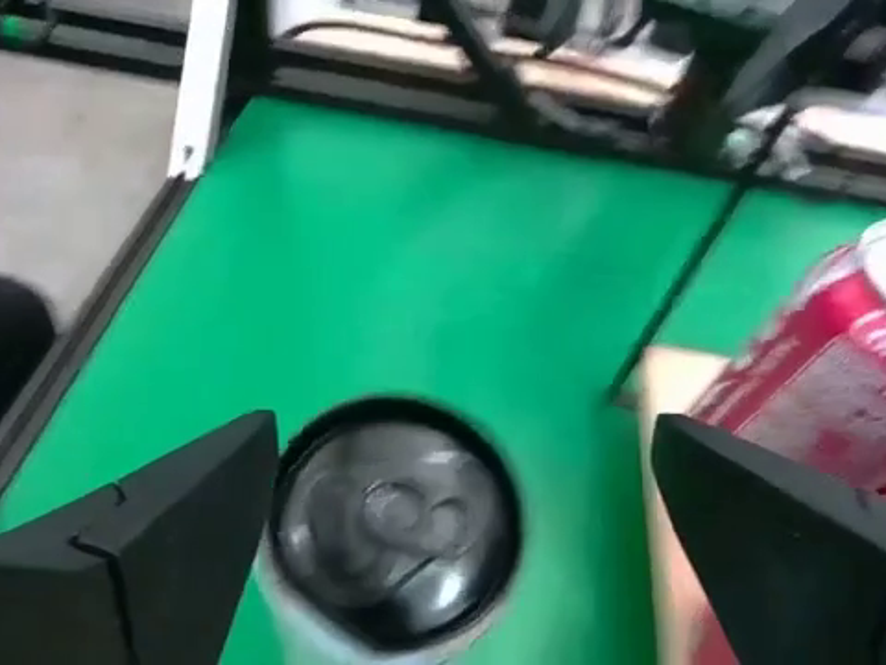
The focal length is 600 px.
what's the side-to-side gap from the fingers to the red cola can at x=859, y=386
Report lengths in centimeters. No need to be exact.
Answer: My estimate is 12 cm to the right.
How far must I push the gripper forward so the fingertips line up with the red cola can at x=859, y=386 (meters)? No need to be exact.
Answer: Looks like 0.06 m.
